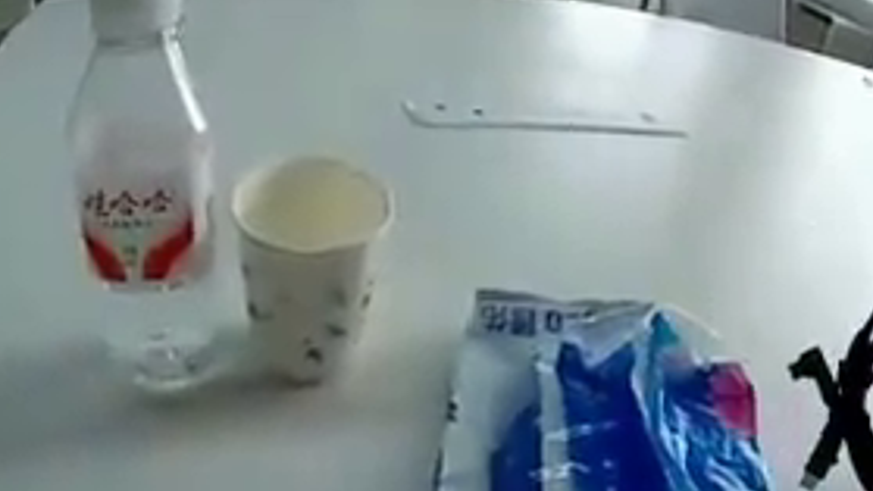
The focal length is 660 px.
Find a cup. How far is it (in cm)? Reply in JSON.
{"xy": [311, 217], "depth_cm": 29.4}
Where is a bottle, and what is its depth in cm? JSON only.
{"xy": [139, 117], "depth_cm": 20.1}
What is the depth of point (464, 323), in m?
0.344
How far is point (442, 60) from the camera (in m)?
0.683
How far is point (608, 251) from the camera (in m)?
0.420
